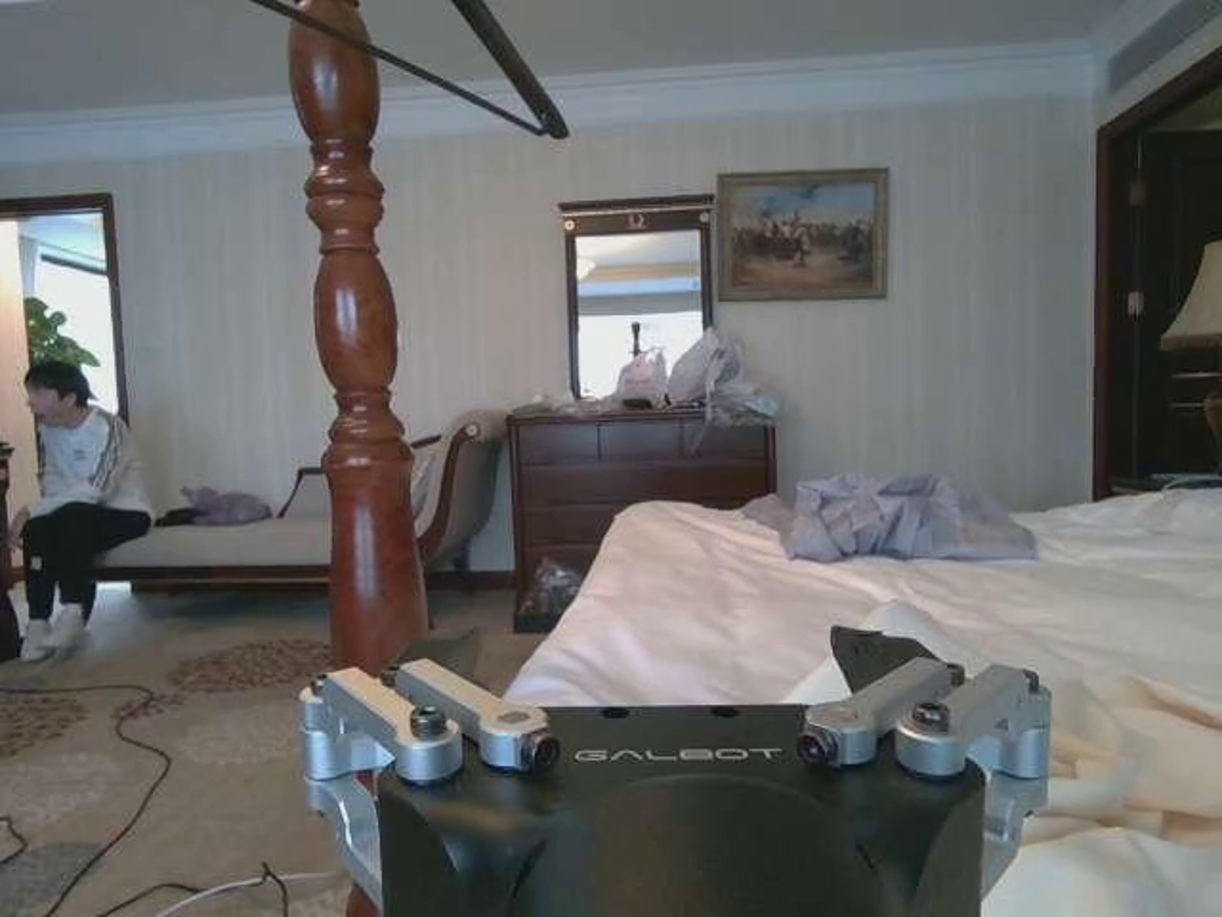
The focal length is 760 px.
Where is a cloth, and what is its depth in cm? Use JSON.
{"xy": [90, 463], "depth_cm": 313.5}
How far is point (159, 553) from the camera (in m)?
3.238
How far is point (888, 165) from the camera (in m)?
3.600
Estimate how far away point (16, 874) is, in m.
1.483
